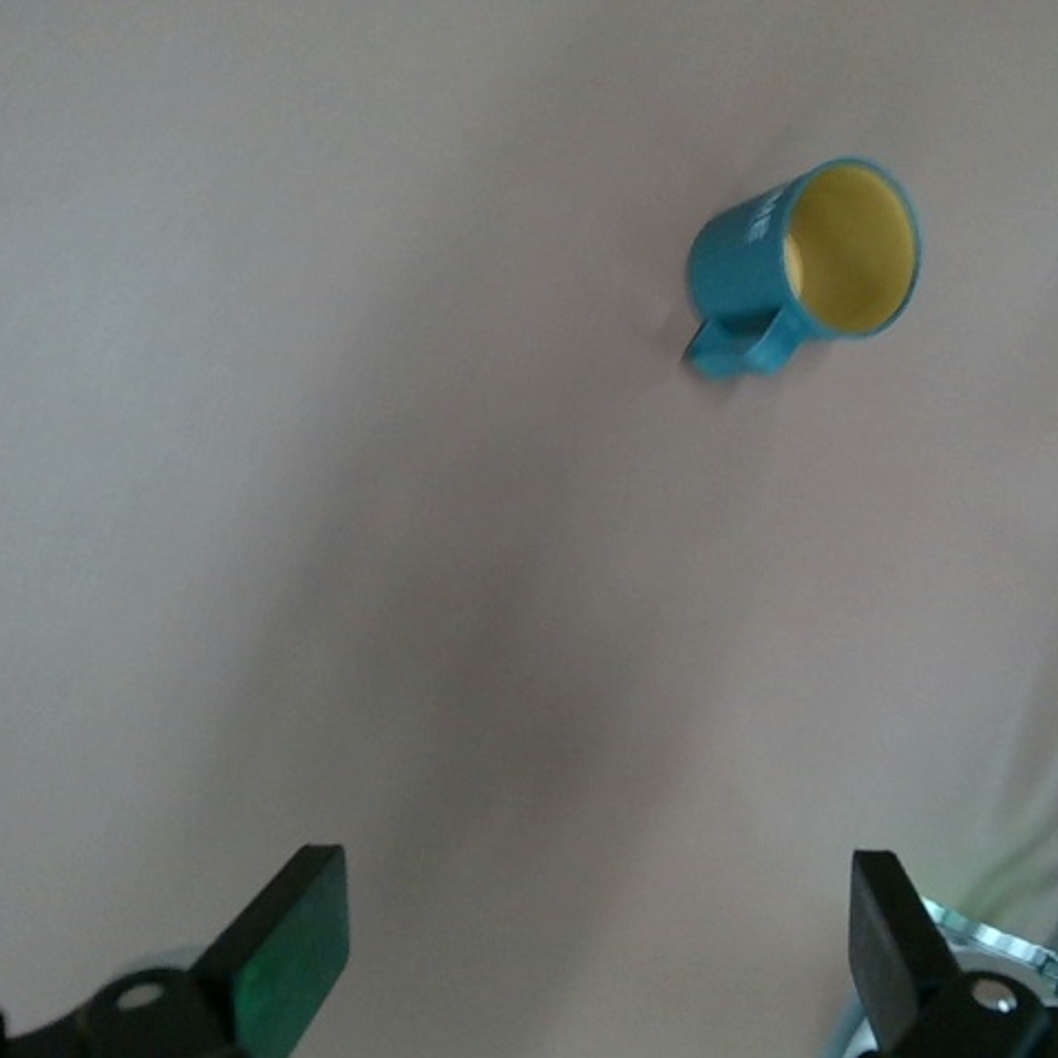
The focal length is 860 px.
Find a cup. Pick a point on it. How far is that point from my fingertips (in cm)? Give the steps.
Where the fingertips would meet: pixel (602, 863), depth ≈ 16.4 cm
Cup: pixel (813, 259), depth ≈ 45.2 cm
Forward = object depth - fingertip depth = 45.2 - 16.4 = 28.8 cm
Right of the fingertips ≈ 9.4 cm
Down from the fingertips ≈ -21.0 cm
Distance = √(forward² + right² + down²) = √(28.8² + 9.4² + (-21.0)²) = 36.9 cm
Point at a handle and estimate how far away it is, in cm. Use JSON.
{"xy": [725, 352], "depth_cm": 42.8}
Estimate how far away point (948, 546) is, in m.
0.574
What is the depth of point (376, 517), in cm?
40.5
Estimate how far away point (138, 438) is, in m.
0.357
